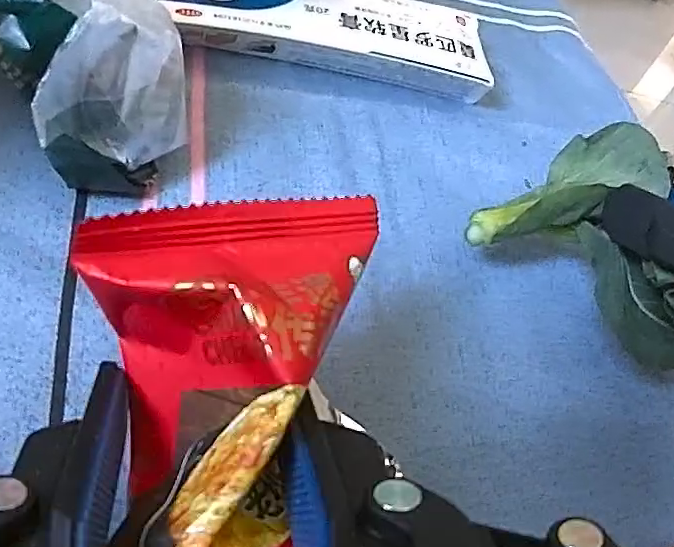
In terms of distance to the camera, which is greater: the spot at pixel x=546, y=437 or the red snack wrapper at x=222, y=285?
The spot at pixel x=546, y=437
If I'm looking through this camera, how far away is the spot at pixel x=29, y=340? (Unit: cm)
~14.1 cm
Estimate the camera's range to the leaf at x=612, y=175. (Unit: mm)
~184 mm
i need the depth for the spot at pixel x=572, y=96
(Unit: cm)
~28.3 cm
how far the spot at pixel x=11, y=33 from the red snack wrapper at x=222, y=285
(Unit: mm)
~91 mm
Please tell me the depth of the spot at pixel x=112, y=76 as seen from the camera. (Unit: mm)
~145 mm
